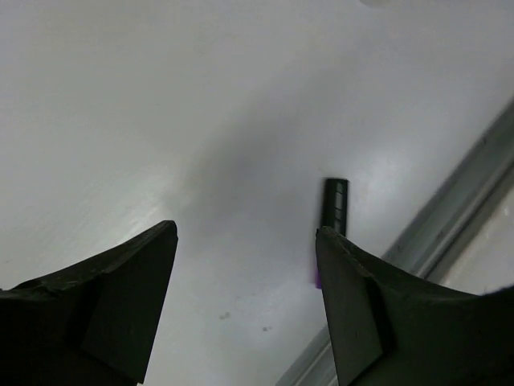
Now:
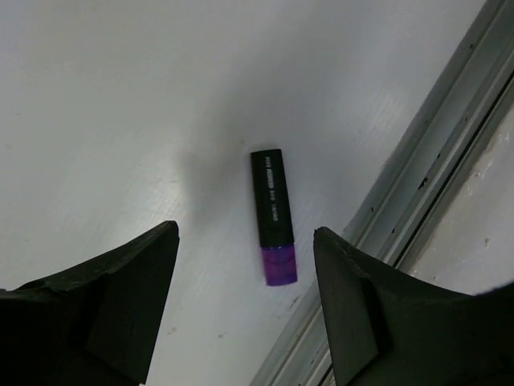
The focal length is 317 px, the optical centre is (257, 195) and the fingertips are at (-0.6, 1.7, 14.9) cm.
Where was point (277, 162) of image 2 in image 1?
[345, 189]
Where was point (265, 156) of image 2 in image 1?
[337, 182]
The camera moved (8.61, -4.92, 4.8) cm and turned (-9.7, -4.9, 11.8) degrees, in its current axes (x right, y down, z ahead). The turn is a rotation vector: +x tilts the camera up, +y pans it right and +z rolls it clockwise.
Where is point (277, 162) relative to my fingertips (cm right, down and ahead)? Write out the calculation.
In image 1: (345, 189)
Lens distortion: small
Without the rotation = (345, 189) rotated by (9.7, 4.9, -11.8) degrees = (368, 112)
Shift in x = 368 - 277 = 91 px
Pixels from centre = 368 - 257 = 111 px
Depth = (focal length · move right - pixels from centre · move ahead) / shift = (317 · 8.61 - 111 · 4.8) / 91 = (2729.37 - 532.8) / 91 = 2196.57 / 91 = 24.1 cm
Right of the camera = (x - centre x) · depth / focal length = (277 - 257) · 24.1 / 317 = 1.5 cm
Down from the camera = (y - centre y) · depth / focal length = (162 - 195) · 24.1 / 317 = -2.5 cm
From the fingertips = (right, down, depth) - fingertips = (1.5, -2.5, 24.1) - (-0.6, 1.7, 14.9) = (2.1, -4.2, 9.2) cm
Between the fingers? no
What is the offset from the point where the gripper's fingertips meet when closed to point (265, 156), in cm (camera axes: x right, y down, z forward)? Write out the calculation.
In image 1: (337, 182)
Lens distortion: small
Without the rotation = (337, 182) rotated by (9.7, 4.9, -11.8) degrees = (359, 107)
Shift in x = 359 - 265 = 94 px
Pixels from centre = 359 - 257 = 102 px
Depth = (focal length · move right - pixels from centre · move ahead) / shift = (317 · 8.61 - 102 · 4.8) / 94 = (2729.37 - 489.6) / 94 = 2239.77 / 94 = 23.8 cm
Right of the camera = (x - centre x) · depth / focal length = (265 - 257) · 23.8 / 317 = 0.6 cm
Down from the camera = (y - centre y) · depth / focal length = (156 - 195) · 23.8 / 317 = -2.9 cm
From the fingertips = (right, down, depth) - fingertips = (0.6, -2.9, 23.8) - (-0.6, 1.7, 14.9) = (1.2, -4.6, 8.9) cm
Between the fingers? no
